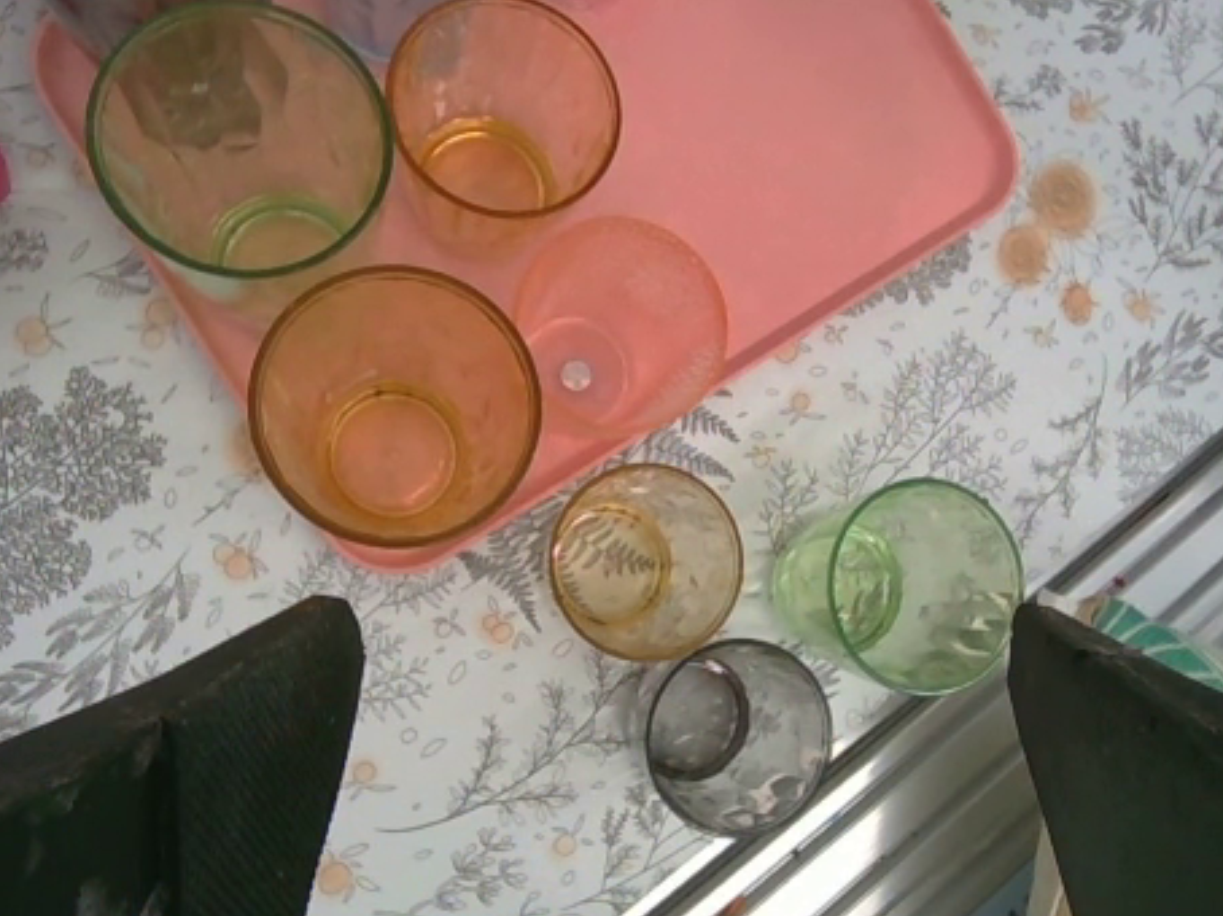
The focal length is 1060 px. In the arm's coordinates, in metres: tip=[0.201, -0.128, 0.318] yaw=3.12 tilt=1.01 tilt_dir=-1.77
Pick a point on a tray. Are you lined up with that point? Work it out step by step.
Tray: pixel (817, 136)
Where the gripper would land if lowered straight down: (498, 621)
Offset right in the image ~ 0.147 m
Offset up in the image ~ 0.231 m
Image right, in the arm's axes = (cos(yaw), sin(yaw)) = (cos(3.12), sin(3.12)) = (-1.000, 0.022)
Image up, in the arm's axes = (-sin(yaw), cos(yaw)) = (-0.022, -1.000)
Move = offset right * image right + offset up * image up = 0.147 * (-1.000, 0.022) + 0.231 * (-0.022, -1.000) = (-0.152, -0.228) m
New position = tip + move = (0.201, -0.128) + (-0.152, -0.228) = (0.049, -0.356) m
Distance to move = sqrt((-0.152)**2 + (-0.228)**2) = 0.274 m
Lined up (within 0.02 m)? 0.274 >= 0.02, so no
